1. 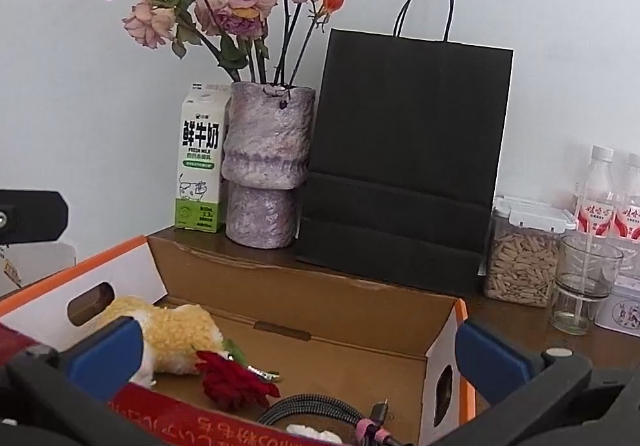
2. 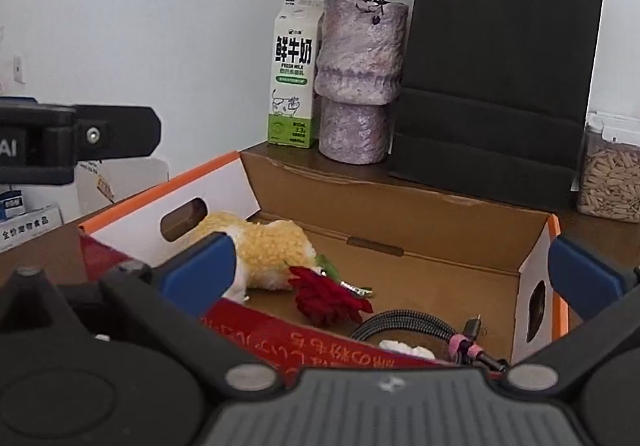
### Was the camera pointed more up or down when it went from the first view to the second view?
Down.

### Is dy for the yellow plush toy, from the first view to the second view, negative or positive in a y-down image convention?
Negative.

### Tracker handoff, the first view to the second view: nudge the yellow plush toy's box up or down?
Up.

